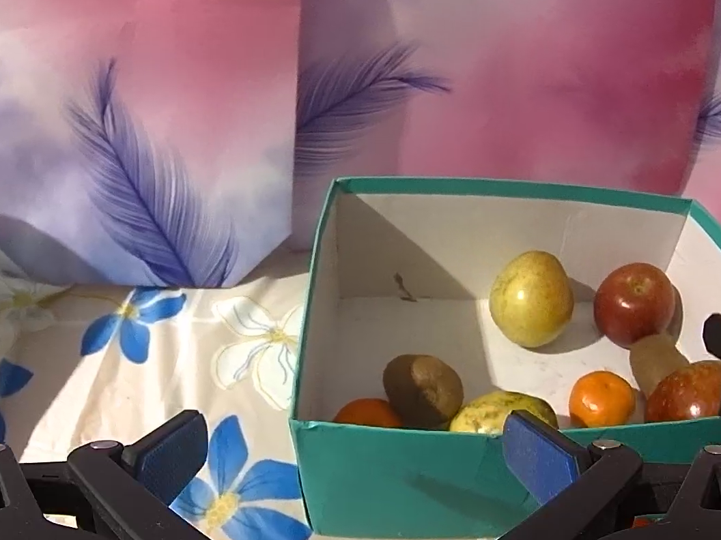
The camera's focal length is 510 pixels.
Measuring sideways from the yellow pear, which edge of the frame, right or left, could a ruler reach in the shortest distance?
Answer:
right
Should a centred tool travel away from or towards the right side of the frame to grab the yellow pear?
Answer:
towards
